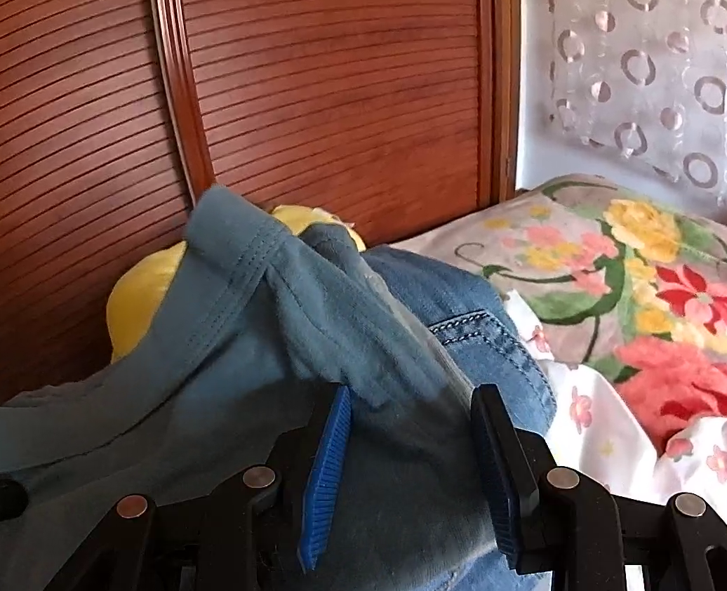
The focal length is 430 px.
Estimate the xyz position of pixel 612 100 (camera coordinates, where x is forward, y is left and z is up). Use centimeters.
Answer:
(126.8, -88.0, 71.1)

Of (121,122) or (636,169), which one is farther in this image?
(636,169)

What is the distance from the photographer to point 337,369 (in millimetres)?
126

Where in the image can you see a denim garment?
(469, 328)

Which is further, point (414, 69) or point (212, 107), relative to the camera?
point (414, 69)

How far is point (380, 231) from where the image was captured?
1.067m

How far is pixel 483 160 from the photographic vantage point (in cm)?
118.7

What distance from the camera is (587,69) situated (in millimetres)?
1281

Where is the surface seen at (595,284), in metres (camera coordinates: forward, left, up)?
(0.682, -0.402, 0.018)

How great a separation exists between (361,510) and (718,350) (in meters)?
0.702

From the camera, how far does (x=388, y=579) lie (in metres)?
0.090

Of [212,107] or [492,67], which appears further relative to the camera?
[492,67]

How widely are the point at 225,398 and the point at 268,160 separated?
2.431 feet

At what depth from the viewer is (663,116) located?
1.140m

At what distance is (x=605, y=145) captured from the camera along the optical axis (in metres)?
1.373

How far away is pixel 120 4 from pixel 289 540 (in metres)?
0.784

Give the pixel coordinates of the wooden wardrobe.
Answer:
(272, 18)

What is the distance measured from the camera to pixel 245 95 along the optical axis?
2.333 ft

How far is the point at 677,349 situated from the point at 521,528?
0.653 m
